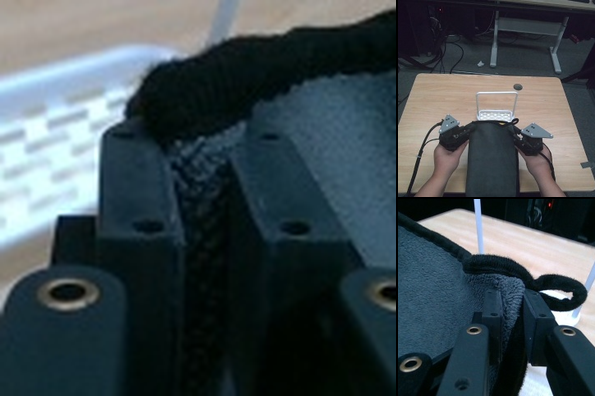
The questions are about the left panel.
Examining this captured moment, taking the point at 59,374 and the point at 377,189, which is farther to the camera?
the point at 377,189

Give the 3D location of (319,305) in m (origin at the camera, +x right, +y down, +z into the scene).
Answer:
(0.012, 0.011, 0.079)

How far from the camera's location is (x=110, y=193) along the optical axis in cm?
8.7

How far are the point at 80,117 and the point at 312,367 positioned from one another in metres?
0.235

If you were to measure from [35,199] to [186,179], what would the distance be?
0.176m

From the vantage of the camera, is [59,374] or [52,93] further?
[52,93]

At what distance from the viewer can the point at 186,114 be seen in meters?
0.104

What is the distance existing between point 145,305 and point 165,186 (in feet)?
0.053

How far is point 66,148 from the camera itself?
290mm

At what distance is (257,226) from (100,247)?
0.017 metres

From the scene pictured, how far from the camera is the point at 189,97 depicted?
0.106 m

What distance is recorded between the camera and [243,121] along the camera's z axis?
11.7 cm

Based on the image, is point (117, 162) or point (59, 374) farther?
point (117, 162)

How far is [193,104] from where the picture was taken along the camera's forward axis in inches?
4.16

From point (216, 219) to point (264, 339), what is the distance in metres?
0.020

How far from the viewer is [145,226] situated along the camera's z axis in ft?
0.268

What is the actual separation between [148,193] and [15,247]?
0.592 feet

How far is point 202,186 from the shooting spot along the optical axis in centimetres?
9.8

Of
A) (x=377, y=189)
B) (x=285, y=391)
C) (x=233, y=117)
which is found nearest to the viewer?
(x=285, y=391)

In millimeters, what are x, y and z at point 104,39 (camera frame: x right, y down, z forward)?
(-48, -81, 369)

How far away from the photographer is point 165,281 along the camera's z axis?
0.261ft

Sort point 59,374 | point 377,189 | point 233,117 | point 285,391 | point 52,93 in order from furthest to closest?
point 52,93 → point 377,189 → point 233,117 → point 285,391 → point 59,374

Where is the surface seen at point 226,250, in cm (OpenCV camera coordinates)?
(0.3, 0.6, 9.5)
